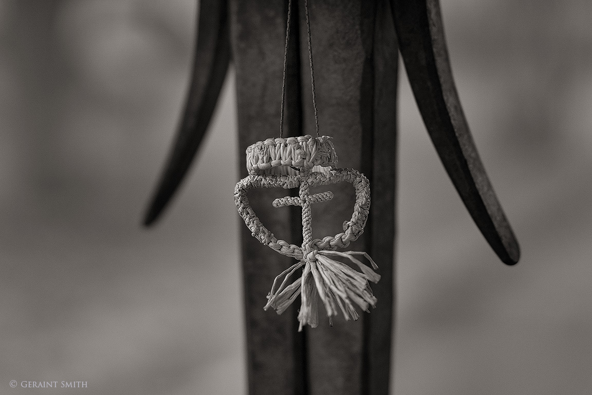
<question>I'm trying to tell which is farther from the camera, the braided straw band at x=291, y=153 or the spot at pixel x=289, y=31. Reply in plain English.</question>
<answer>Out of the braided straw band at x=291, y=153 and the spot at pixel x=289, y=31, the one further from the camera is the spot at pixel x=289, y=31.</answer>
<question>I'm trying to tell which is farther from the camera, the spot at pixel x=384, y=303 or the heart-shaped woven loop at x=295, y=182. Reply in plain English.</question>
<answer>Out of the spot at pixel x=384, y=303 and the heart-shaped woven loop at x=295, y=182, the one further from the camera is the spot at pixel x=384, y=303.</answer>
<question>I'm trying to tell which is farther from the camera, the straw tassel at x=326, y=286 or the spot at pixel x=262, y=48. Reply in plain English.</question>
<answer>Out of the straw tassel at x=326, y=286 and the spot at pixel x=262, y=48, the one further from the camera is the spot at pixel x=262, y=48.</answer>
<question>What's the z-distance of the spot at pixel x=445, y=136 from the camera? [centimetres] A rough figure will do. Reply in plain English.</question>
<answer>In camera coordinates, the spot at pixel x=445, y=136 has a depth of 47 cm.</answer>
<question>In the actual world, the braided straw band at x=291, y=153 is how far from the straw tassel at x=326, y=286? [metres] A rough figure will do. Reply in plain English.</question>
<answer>Measured in 3D, the distance from the braided straw band at x=291, y=153 to the straw tassel at x=326, y=286 is 0.06 m.</answer>
